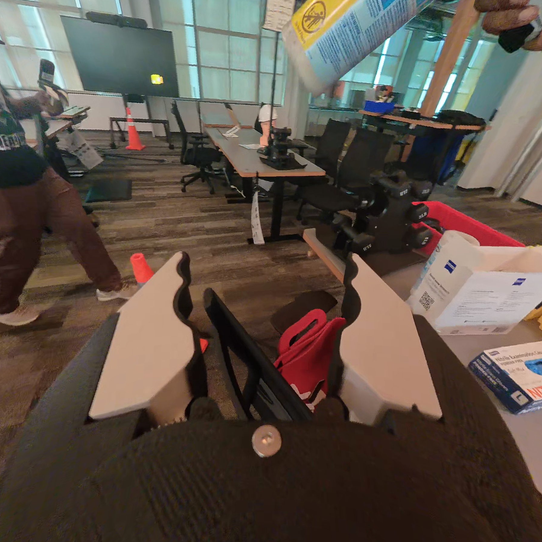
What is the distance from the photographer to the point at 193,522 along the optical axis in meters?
0.039

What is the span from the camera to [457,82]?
167.89 inches

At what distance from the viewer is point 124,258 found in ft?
6.790

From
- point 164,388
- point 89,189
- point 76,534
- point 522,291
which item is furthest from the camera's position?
point 89,189

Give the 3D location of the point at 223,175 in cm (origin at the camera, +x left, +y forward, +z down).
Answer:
(79.3, 403.3, -158.0)

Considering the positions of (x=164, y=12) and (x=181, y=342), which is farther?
(x=164, y=12)

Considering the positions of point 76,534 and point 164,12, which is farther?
point 164,12

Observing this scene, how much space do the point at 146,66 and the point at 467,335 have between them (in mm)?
6193

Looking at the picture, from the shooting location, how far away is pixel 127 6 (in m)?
4.736

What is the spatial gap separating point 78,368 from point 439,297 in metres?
0.708

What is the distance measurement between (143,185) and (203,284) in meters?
2.428

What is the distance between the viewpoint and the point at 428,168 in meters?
2.933

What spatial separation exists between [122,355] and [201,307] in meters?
1.695

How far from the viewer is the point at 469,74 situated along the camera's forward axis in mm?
4541

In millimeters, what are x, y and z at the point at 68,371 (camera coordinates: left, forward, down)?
(56, 66, 28)

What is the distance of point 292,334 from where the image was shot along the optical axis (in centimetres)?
64.5

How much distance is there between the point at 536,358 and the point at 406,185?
20.62 inches

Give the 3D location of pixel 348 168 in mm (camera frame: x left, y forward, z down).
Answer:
(-765, 2443, -1017)

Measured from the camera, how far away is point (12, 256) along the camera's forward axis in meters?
1.230

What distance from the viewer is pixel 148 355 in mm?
71

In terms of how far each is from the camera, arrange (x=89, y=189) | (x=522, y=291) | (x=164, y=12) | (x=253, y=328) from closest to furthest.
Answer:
(x=522, y=291), (x=253, y=328), (x=89, y=189), (x=164, y=12)

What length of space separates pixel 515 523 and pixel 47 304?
7.213 feet
